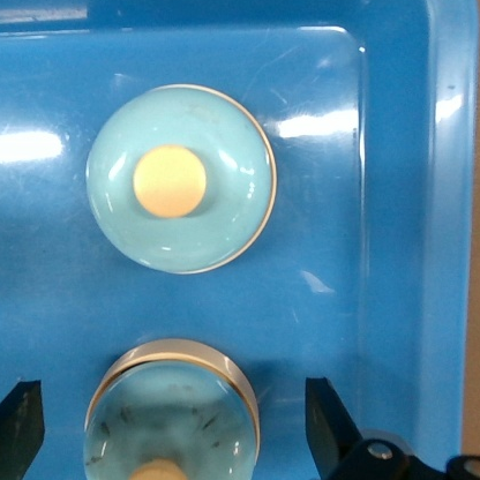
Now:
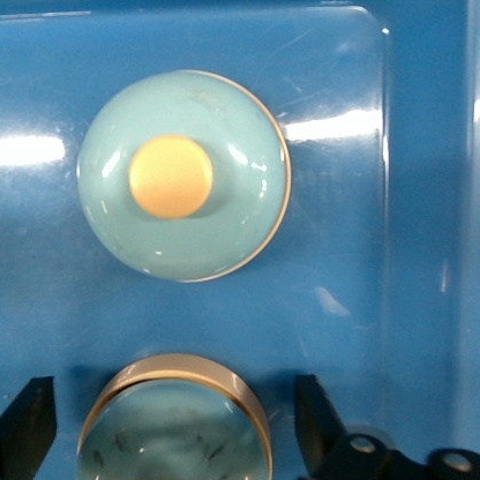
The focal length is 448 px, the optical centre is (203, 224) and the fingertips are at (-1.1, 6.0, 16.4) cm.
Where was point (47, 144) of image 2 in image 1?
[57, 149]
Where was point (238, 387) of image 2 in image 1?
[229, 368]
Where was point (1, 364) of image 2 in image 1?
[15, 349]
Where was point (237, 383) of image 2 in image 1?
[228, 365]
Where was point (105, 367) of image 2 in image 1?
[110, 351]
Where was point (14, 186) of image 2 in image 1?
[26, 187]
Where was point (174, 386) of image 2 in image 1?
[172, 367]
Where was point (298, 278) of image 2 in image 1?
[284, 270]
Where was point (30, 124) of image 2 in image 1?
[41, 130]
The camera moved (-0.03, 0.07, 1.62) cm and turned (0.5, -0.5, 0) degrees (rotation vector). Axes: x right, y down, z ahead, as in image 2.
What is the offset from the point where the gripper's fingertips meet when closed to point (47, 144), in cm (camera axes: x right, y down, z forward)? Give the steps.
Same point in image 1: (57, 149)
Lens distortion: small
Without the rotation = (57, 149) rotated by (-0.5, 0.5, 0) degrees = (62, 153)
Shift in x = 62 - 47 = 15 px
Pixels from centre = 62 - 203 = -141 px
Depth = (focal length * move right - pixels from centre * move ahead) / shift = (448 * (-0.03) - (-141) * 1.62) / 15 = (-13.44 - (-228.42)) / 15 = 214.98 / 15 = 14.3 cm
Right of the camera = (x - centre x) * depth / focal length = (47 - 203) * 14.3 / 448 = -5.0 cm
Down from the camera = (y - centre y) * depth / focal length = (144 - 224) * 14.3 / 448 = -2.6 cm
Offset = (right, down, depth) - fingertips = (-5.0, -2.6, 14.3) - (-1.1, 6.0, 16.4) = (-3.9, -8.6, -2.1) cm
Between the fingers? no
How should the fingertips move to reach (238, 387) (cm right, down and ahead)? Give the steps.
Same point in image 1: (229, 368)
Lens distortion: small
Without the rotation = (229, 368) rotated by (-0.5, 0.5, 0) degrees = (233, 372)
Shift in y = 372 - 387 = -15 px
Pixels from centre = 372 - 224 = 148 px
Depth = (focal length * move down - pixels from centre * move ahead) / shift = (448 * 0.07 - 148 * 1.62) / (-15) = (31.36 - 239.76) / (-15) = -208.4 / (-15) = 13.9 cm
Right of the camera = (x - centre x) * depth / focal length = (238 - 203) * 13.9 / 448 = 1.1 cm
Down from the camera = (y - centre y) * depth / focal length = (387 - 224) * 13.9 / 448 = 5.1 cm
Offset = (right, down, depth) - fingertips = (1.1, 5.1, 13.9) - (-1.1, 6.0, 16.4) = (2.2, -0.9, -2.5) cm
Between the fingers? maybe
